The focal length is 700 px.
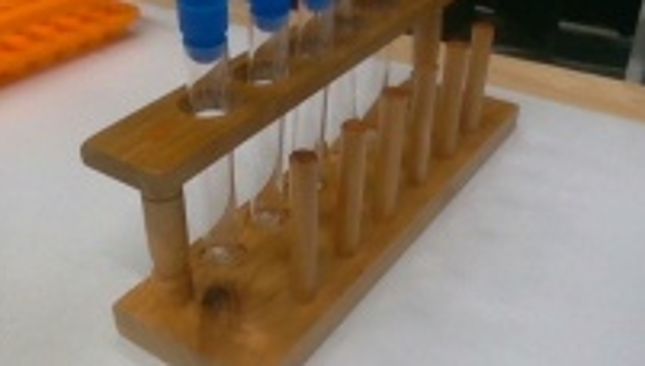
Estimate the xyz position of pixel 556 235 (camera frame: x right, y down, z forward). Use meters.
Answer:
(0.102, 0.023, 0.317)

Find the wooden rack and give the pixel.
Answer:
[319,178]

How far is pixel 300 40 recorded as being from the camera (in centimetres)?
27.5

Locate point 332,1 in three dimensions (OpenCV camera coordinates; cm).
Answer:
(0.3, -7.0, 26.8)

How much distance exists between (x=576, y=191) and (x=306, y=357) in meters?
0.171

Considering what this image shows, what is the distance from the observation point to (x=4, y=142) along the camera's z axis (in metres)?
0.388

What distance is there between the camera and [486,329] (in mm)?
268

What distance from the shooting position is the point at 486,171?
0.363 metres

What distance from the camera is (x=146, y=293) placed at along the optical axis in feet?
0.852

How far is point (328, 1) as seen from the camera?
0.266 meters

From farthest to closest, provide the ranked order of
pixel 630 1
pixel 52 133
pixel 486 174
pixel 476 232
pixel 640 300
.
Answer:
pixel 630 1 > pixel 52 133 > pixel 486 174 > pixel 476 232 > pixel 640 300

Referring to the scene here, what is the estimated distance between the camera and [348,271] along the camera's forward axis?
0.272m

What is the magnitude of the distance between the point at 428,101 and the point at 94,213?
0.165 metres

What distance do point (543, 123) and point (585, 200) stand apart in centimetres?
7.8

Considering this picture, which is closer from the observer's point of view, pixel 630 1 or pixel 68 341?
pixel 68 341

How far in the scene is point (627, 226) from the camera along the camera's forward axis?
1.061ft

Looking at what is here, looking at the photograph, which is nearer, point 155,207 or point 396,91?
point 155,207

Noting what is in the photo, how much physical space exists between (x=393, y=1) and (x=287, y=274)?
139 millimetres
